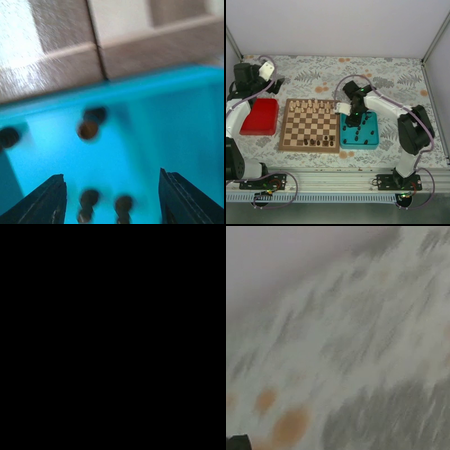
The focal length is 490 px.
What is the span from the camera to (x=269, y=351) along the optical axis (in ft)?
1.52

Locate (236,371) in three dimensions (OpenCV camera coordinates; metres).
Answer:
(-0.084, 0.028, 0.470)

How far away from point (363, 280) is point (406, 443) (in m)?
0.17

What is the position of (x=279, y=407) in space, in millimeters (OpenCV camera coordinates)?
(-43, 55, 426)

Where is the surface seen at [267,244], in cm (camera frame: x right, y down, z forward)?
(-6.3, -8.7, 47.8)

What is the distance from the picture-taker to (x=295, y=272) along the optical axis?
1.661ft

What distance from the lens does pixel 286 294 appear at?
0.50 meters

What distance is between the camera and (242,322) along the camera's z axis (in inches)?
19.78

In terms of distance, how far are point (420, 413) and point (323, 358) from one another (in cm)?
10.7

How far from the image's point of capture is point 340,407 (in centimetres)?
39.7

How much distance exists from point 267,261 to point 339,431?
189 millimetres

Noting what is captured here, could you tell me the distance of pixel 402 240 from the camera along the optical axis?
1.525 ft

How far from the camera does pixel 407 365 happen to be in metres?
0.39

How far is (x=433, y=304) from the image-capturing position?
16.02 inches

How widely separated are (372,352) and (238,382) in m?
0.12

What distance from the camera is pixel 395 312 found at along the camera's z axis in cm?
42.2
